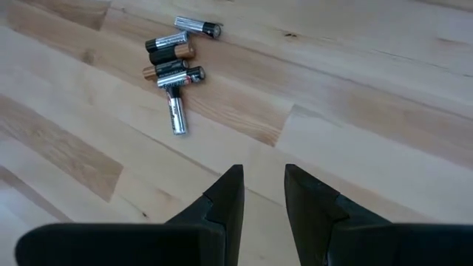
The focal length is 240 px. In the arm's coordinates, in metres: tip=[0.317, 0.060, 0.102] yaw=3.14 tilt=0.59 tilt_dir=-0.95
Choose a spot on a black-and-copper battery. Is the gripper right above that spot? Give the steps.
Black-and-copper battery: at (182, 51)
Spot straight below the gripper: (297, 169)
Gap right in the image: about -0.109 m
Gap up in the image: about 0.118 m
Image right, in the arm's axes = (cos(yaw), sin(yaw)) = (cos(3.14), sin(3.14)) = (-1.000, 0.002)
Image up, in the arm's axes = (-sin(yaw), cos(yaw)) = (-0.002, -1.000)
Move = gap right * image right + gap up * image up = -0.109 * (-1.000, 0.002) + 0.118 * (-0.002, -1.000) = (0.109, -0.118) m
New position = tip + move = (0.317, 0.060) + (0.109, -0.118) = (0.426, -0.058) m
Length of the move = sqrt(0.109^2 + (-0.118)^2) = 0.161 m
Lined up (within 0.02 m)? 0.161 >= 0.02, so no
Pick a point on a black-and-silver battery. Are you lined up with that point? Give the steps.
Black-and-silver battery: at (208, 29)
Spot straight below the gripper: (297, 169)
Gap right in the image: about -0.080 m
Gap up in the image: about 0.137 m
Image right, in the arm's axes = (cos(yaw), sin(yaw)) = (cos(3.14), sin(3.14)) = (-1.000, 0.002)
Image up, in the arm's axes = (-sin(yaw), cos(yaw)) = (-0.002, -1.000)
Move = gap right * image right + gap up * image up = -0.080 * (-1.000, 0.002) + 0.137 * (-0.002, -1.000) = (0.080, -0.137) m
New position = tip + move = (0.317, 0.060) + (0.080, -0.137) = (0.397, -0.077) m
Length of the move = sqrt(0.080^2 + (-0.137)^2) = 0.159 m
Lined up (within 0.02 m)? 0.159 >= 0.02, so no
